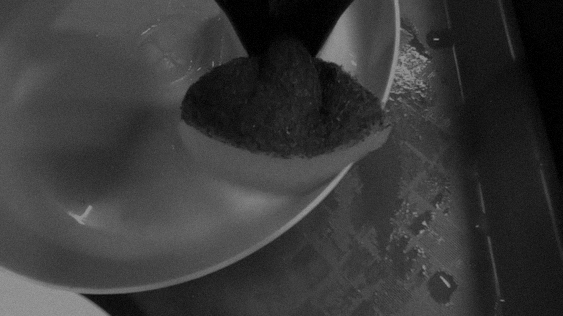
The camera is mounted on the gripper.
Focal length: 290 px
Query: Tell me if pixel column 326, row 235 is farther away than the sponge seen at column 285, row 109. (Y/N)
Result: Y
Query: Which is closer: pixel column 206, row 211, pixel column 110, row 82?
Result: pixel column 206, row 211
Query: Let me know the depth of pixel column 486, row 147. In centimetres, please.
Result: 9.9
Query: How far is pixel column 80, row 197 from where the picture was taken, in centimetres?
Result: 10.5
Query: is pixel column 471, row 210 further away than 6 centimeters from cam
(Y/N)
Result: Y
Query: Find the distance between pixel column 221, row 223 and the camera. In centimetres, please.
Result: 9.4
